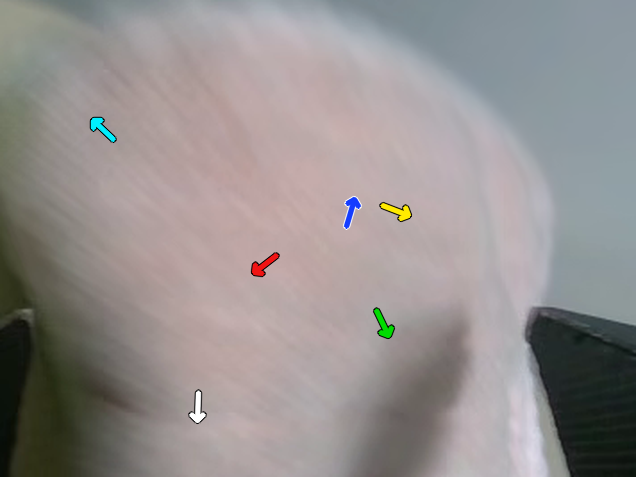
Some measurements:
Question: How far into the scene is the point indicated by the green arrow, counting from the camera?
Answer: 4.1 inches

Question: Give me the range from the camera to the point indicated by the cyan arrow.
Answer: 3.4 inches

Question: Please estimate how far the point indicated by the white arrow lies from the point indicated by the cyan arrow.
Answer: 1.6 inches

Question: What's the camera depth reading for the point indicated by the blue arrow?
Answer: 4.1 inches

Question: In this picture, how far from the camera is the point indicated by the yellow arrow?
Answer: 4.3 inches

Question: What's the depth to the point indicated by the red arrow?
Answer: 3.6 inches

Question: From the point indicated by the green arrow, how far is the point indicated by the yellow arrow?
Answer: 0.7 inches

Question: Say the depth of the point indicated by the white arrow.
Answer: 3.5 inches

